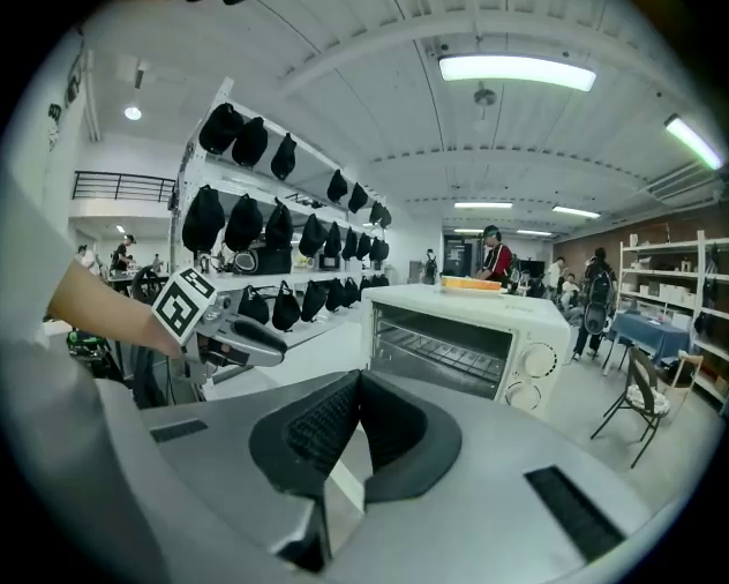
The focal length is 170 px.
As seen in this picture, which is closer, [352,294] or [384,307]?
[384,307]

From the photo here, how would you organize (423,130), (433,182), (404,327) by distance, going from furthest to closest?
1. (433,182)
2. (423,130)
3. (404,327)

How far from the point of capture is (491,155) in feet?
5.826

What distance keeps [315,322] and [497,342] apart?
1142 millimetres

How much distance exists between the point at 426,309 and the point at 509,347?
0.525ft

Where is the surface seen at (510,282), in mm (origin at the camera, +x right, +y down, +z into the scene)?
(1702, -104, 1680)

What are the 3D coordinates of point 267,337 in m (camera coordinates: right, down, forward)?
(-0.157, 0.074, 0.256)

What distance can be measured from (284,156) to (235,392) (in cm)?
155.3

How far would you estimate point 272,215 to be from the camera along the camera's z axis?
0.786 m

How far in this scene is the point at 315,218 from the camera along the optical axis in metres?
1.017

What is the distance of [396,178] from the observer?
3.119 m

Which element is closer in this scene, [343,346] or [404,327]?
[404,327]

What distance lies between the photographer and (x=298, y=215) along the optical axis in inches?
41.02

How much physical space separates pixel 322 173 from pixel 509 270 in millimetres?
2242

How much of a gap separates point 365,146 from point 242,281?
8.723ft

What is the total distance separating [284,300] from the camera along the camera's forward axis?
0.880m

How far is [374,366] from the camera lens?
489 mm

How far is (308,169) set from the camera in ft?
3.782

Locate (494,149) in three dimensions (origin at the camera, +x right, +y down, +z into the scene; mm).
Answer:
(1894, -2060, 1724)

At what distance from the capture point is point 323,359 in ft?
1.996

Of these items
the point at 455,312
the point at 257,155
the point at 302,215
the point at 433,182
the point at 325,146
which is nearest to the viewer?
the point at 455,312

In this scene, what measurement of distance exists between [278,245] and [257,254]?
0.155m

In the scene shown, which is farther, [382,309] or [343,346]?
[343,346]
